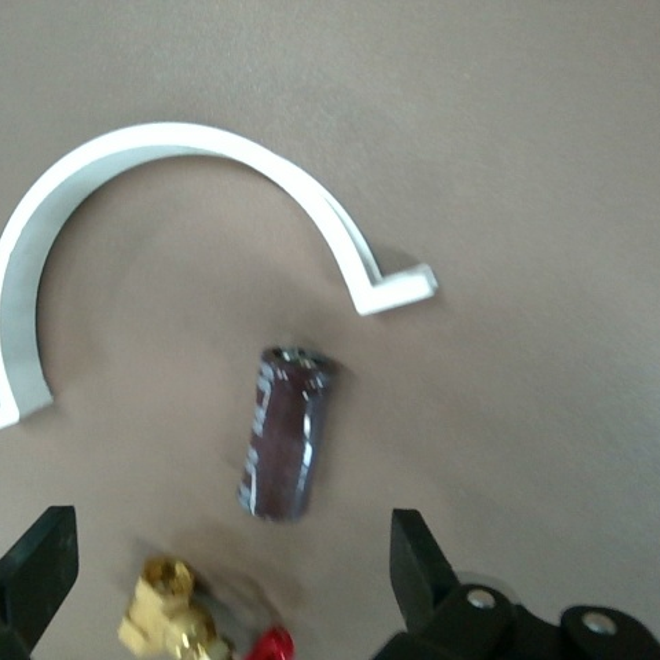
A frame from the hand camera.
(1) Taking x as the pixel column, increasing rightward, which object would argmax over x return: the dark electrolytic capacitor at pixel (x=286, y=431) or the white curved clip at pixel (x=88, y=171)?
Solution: The dark electrolytic capacitor.
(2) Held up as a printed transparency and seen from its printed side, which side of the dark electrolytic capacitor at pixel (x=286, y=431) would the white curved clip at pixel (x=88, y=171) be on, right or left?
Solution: Left.
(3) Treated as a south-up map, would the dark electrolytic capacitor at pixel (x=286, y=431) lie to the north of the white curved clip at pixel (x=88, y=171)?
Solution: Yes.
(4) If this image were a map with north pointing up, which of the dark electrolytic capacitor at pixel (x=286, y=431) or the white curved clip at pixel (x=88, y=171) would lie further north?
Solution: The white curved clip.
